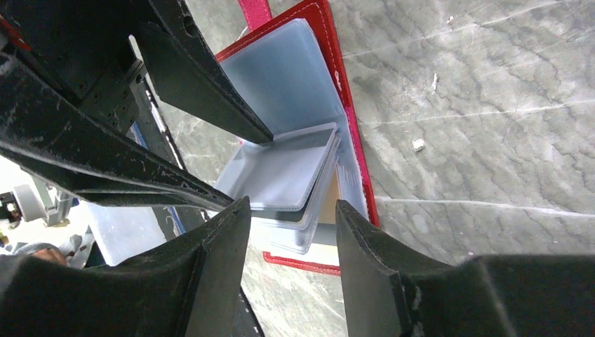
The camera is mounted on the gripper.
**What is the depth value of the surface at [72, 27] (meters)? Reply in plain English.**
Approximately 0.111 metres.

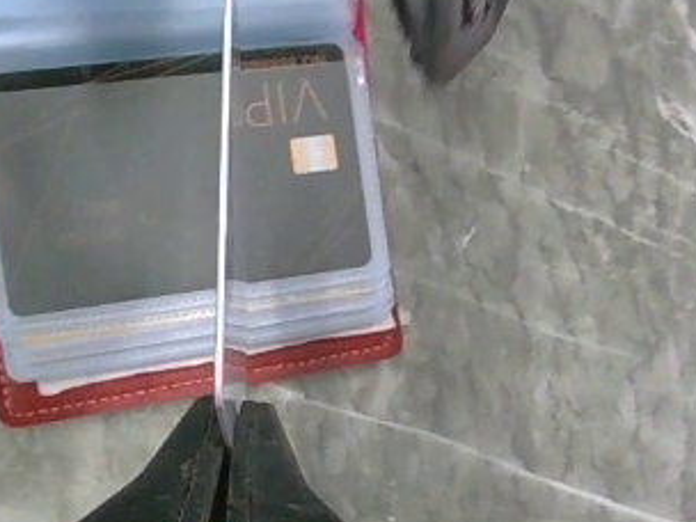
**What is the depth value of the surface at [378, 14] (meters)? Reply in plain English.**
Approximately 0.259 metres.

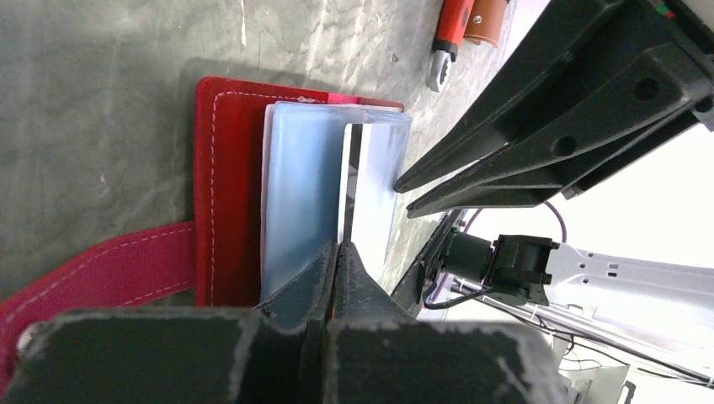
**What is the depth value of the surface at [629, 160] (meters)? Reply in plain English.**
Approximately 0.167 metres.

